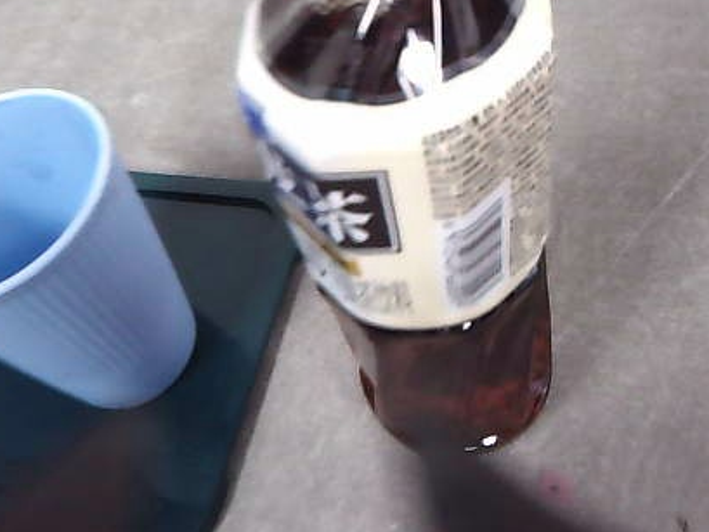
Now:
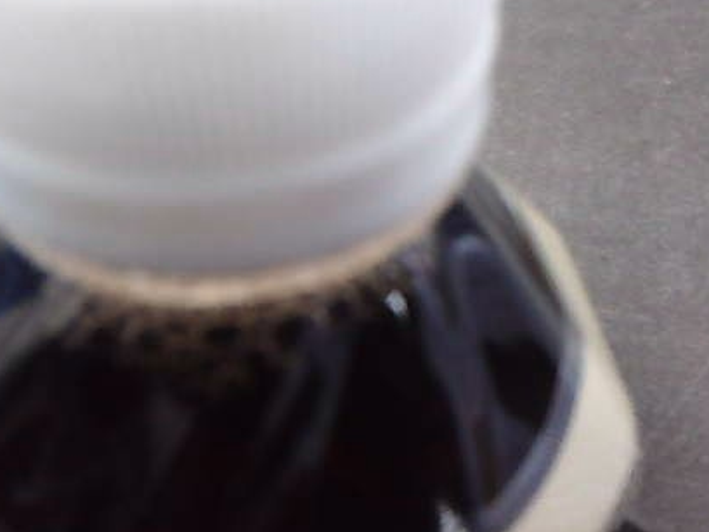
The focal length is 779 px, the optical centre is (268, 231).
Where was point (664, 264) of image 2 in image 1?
out of view
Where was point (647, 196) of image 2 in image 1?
out of view
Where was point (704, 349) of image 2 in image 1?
out of view
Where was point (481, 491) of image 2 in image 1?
on the gripper
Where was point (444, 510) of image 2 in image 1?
on the gripper
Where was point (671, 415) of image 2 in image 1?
out of view
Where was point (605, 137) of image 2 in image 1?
out of view
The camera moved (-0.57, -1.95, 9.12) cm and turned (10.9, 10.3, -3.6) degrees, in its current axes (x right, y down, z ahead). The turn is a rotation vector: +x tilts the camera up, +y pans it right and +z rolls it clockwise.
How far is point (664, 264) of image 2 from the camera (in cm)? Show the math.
Same point in image 1: out of view, so can't triangulate
Depth by eye: about 27.8 cm
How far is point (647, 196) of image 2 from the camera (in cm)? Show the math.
Same point in image 1: out of view, so can't triangulate
Depth by eye: about 30.2 cm
